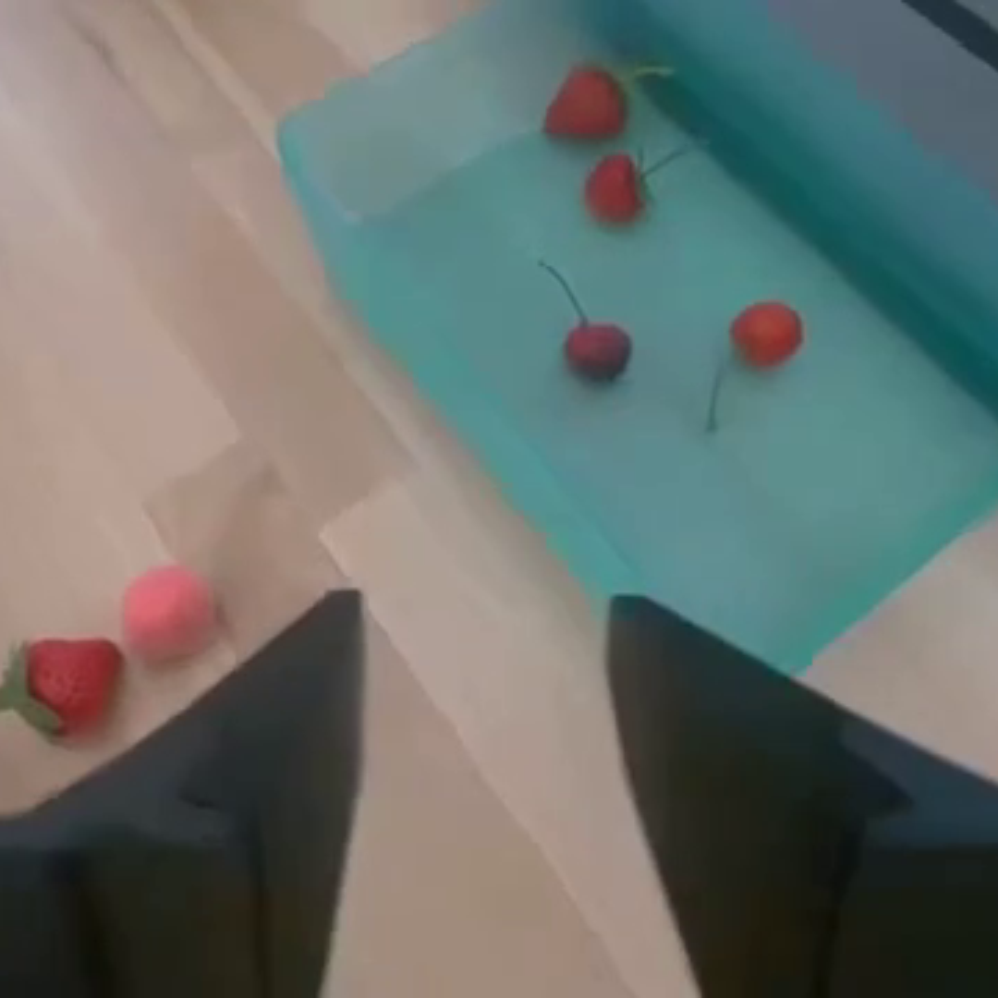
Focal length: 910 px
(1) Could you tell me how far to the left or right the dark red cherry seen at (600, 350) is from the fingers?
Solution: 6.1 cm right.
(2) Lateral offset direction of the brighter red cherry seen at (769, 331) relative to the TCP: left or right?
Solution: Right.
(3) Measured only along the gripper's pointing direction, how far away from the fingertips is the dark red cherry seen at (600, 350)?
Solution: 24.7 cm.
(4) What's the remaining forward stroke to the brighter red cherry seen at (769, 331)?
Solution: 24.6 cm.
